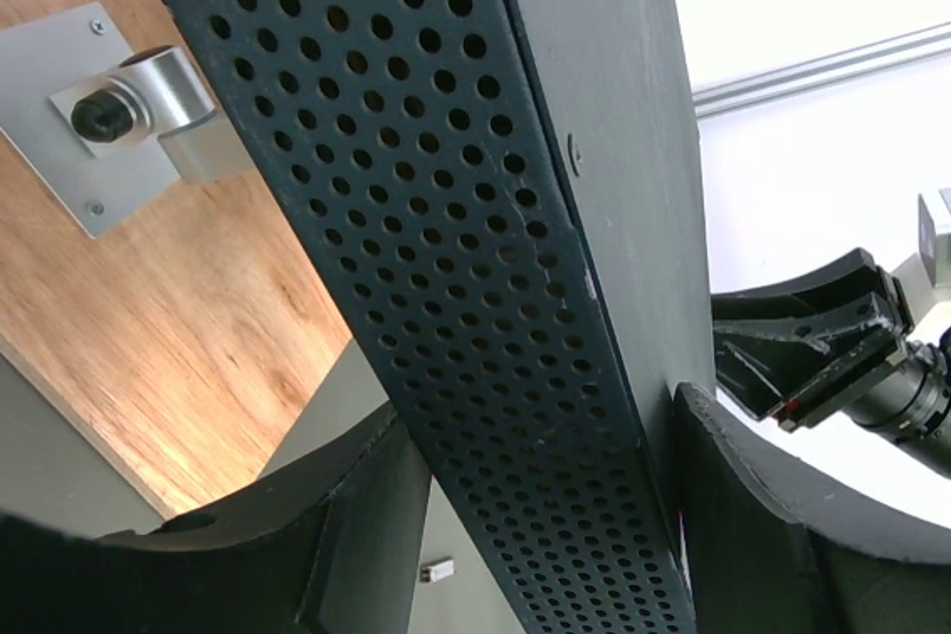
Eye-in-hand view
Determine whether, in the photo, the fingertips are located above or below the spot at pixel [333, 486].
The fingertips appear above the spot at pixel [333, 486] in the photo.

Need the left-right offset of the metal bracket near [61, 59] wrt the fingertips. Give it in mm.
Estimate: 258 millimeters to the left.

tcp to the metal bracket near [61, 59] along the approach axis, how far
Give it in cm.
23.7 centimeters from the fingertips.

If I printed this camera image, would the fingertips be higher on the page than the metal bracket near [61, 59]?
No.

